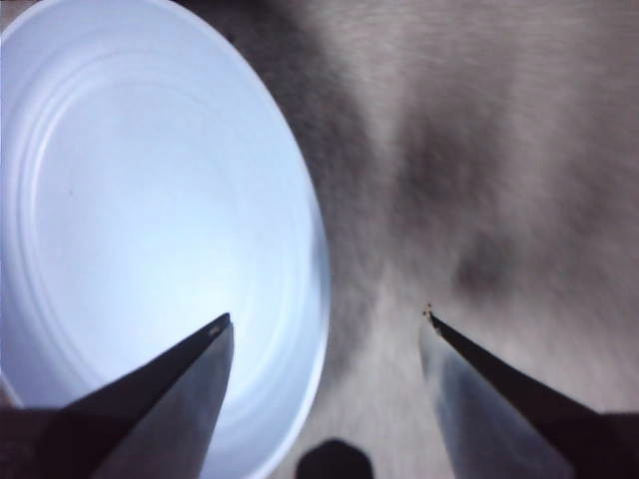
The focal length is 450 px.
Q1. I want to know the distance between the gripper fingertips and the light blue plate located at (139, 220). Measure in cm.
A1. Around 10.6 centimeters

